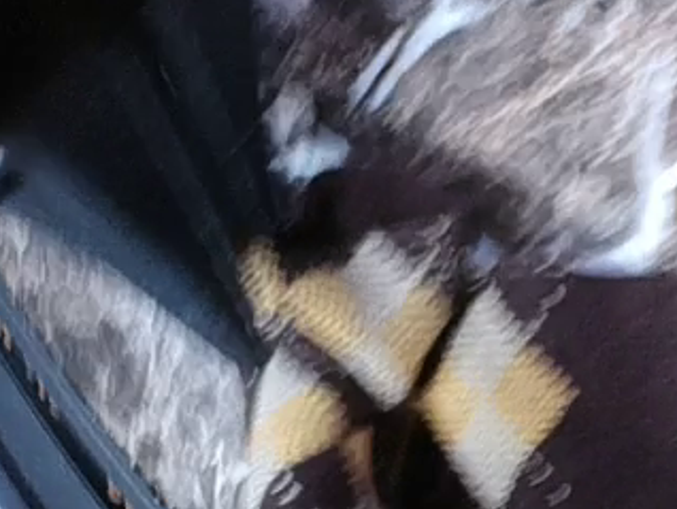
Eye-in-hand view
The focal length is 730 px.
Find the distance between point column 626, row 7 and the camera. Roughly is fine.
5 inches
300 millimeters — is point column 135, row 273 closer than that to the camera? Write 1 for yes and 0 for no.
1
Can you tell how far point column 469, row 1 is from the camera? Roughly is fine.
6 inches
